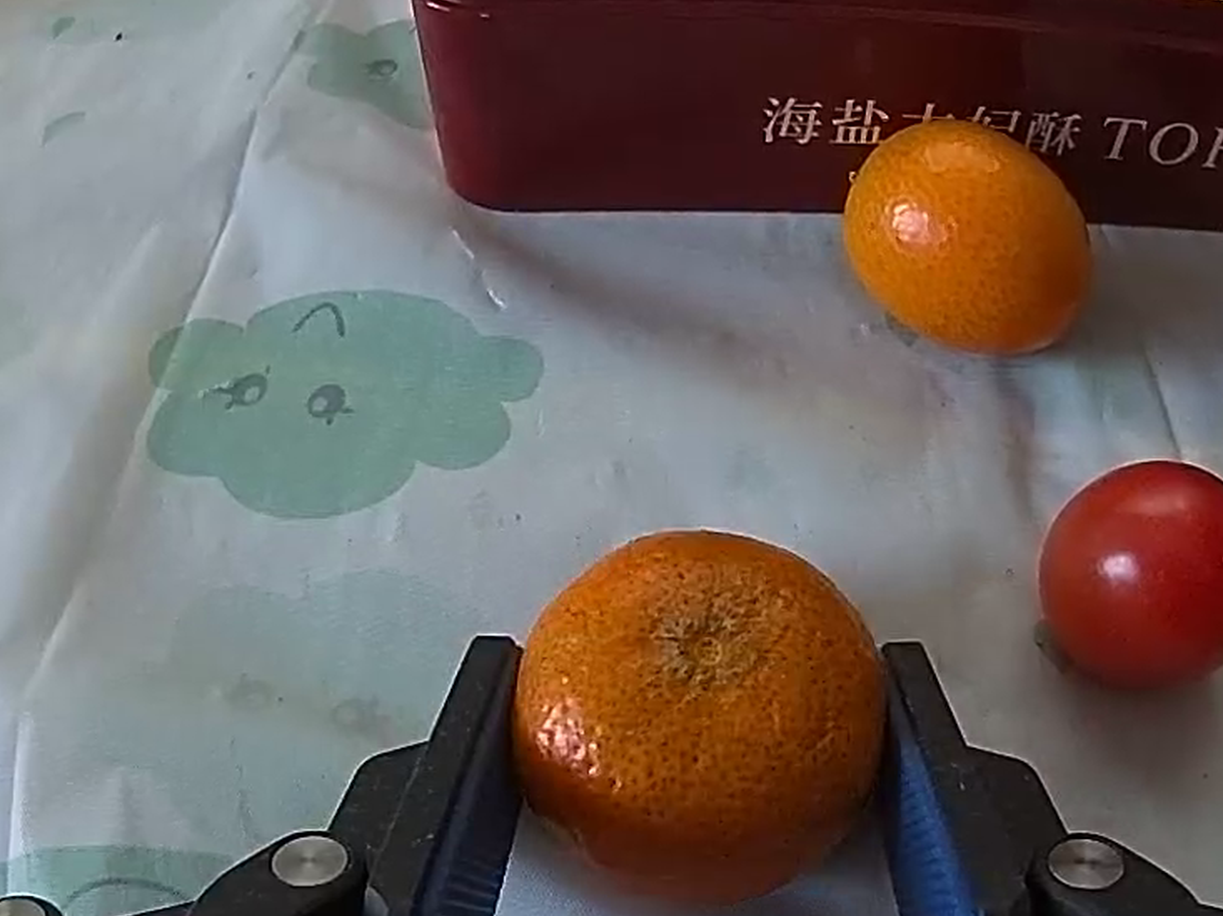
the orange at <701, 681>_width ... 38 millimetres
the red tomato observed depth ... 112 millimetres
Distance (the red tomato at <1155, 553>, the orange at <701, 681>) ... 57 millimetres
